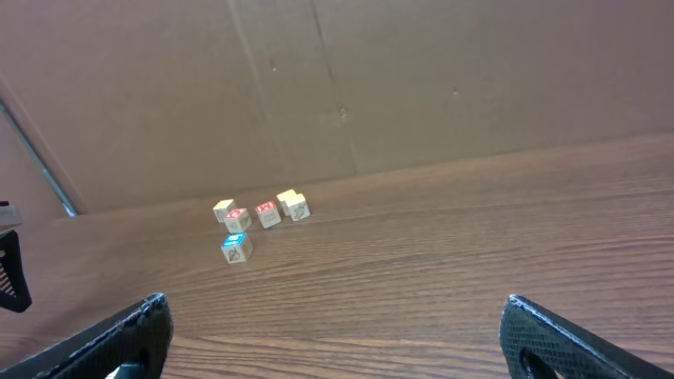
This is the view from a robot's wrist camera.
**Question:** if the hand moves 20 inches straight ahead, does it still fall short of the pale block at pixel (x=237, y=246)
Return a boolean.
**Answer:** false

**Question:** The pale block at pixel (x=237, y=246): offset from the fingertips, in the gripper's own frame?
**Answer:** 5.4 inches to the left; 7.8 inches down; 12.8 inches forward

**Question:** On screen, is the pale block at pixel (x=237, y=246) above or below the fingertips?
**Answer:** above

